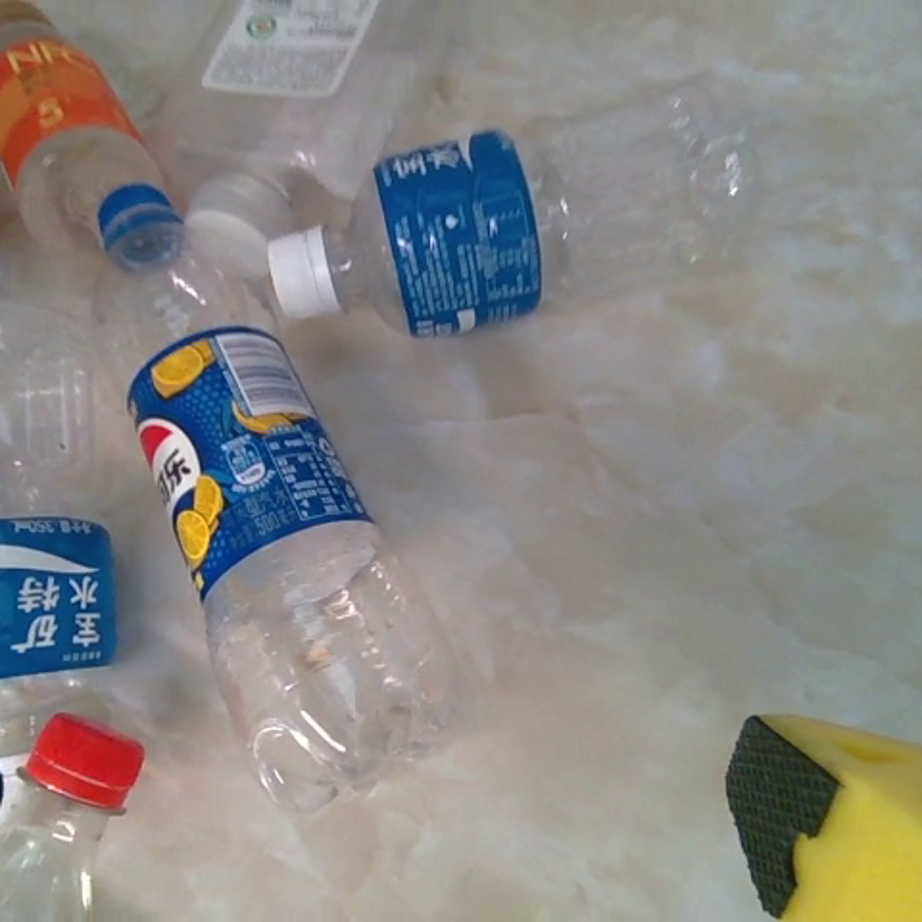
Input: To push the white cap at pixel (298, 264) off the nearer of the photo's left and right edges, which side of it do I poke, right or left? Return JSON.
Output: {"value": "right"}
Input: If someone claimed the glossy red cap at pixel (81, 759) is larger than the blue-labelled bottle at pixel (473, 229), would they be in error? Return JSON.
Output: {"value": "yes"}
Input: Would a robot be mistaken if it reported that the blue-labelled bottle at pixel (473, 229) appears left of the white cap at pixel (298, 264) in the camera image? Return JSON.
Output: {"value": "yes"}
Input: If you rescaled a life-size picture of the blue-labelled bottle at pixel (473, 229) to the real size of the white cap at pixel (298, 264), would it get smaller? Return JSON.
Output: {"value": "yes"}
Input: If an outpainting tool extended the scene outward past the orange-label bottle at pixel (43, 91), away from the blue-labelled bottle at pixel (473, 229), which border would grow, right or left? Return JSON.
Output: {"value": "left"}
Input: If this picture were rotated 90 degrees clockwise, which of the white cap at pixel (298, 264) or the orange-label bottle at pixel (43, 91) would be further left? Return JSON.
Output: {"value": "the white cap"}
